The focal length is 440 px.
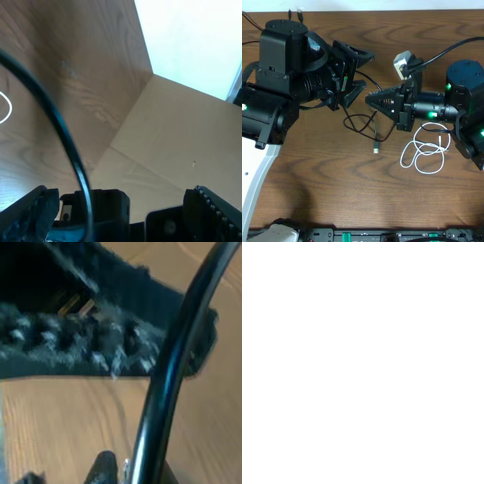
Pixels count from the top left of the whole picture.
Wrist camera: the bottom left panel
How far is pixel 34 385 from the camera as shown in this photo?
801mm

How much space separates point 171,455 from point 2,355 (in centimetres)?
45.7

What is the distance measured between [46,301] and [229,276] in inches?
22.67

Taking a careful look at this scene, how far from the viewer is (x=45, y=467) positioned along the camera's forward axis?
64.3cm

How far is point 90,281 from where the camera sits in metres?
0.10

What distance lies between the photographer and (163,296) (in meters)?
0.10

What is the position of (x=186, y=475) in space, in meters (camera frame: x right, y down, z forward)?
(0.072, 0.124, 0.493)

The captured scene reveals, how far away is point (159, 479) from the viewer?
7.6cm

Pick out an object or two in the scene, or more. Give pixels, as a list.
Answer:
- black cable (205, 278)

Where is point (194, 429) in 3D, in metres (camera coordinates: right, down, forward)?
(0.087, 0.078, 0.524)

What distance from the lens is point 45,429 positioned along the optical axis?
69.8cm

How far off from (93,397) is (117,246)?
0.34 m

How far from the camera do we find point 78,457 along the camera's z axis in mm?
614

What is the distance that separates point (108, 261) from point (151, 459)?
0.05 meters

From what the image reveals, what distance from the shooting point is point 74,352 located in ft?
0.28
